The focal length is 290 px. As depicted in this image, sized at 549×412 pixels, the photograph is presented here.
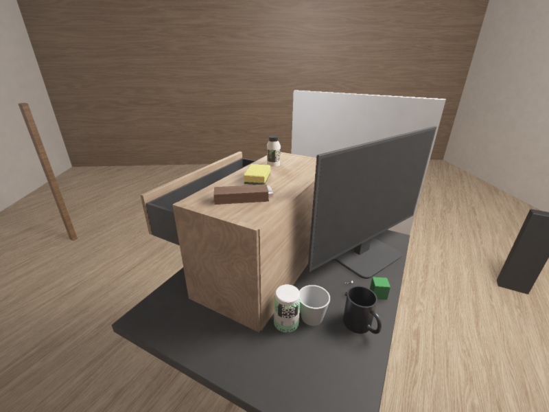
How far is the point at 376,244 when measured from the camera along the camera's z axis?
1.069m

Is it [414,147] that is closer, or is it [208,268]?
[208,268]

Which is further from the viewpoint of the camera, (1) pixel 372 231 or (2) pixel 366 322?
(1) pixel 372 231

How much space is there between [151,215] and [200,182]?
21.3 cm

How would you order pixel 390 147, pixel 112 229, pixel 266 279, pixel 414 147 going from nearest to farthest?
pixel 266 279, pixel 390 147, pixel 414 147, pixel 112 229

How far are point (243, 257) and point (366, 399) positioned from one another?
0.389 metres

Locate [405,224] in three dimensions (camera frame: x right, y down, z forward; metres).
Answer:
(0.670, 0.096, 1.460)

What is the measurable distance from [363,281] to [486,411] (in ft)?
3.192

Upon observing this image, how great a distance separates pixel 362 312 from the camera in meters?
0.698

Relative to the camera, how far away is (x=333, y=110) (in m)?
1.395

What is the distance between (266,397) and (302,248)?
0.410 meters

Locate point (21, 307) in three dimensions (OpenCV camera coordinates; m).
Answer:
(-1.530, 0.612, 1.731)

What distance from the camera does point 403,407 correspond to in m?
1.251

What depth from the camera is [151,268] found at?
80.90 inches

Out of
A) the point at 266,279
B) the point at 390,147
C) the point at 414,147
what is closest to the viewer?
the point at 266,279

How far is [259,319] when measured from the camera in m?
0.714

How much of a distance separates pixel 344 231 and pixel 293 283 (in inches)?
8.93

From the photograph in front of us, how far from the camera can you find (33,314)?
5.531ft

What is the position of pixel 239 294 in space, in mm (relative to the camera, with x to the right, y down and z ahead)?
(-86, 218, 707)

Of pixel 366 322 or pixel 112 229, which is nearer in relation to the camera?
pixel 366 322

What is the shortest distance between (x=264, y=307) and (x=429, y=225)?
2.390m

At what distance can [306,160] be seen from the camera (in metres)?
1.003

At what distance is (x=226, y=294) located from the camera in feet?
2.410
